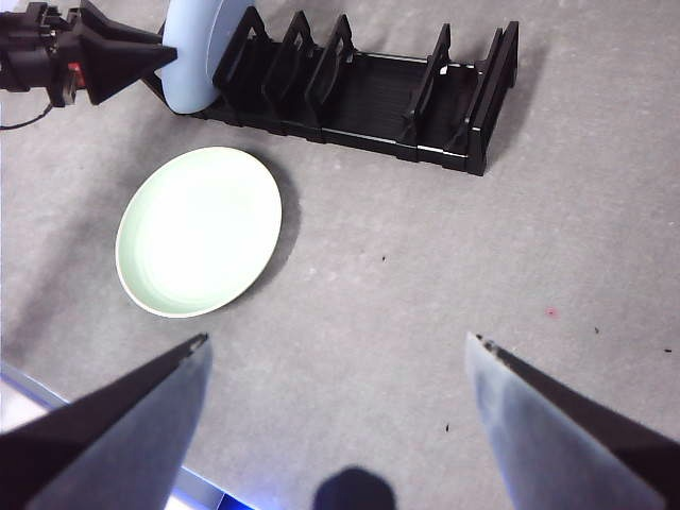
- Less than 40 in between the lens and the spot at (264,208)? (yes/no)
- Yes.
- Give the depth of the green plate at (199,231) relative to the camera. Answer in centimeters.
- 55.1 cm.
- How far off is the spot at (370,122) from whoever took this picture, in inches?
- The camera is 20.7 in from the spot at (370,122).
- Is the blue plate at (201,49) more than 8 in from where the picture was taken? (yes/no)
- Yes.
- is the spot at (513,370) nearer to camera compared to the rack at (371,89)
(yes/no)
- Yes.
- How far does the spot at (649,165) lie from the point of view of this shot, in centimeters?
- Maybe 43.6 cm.
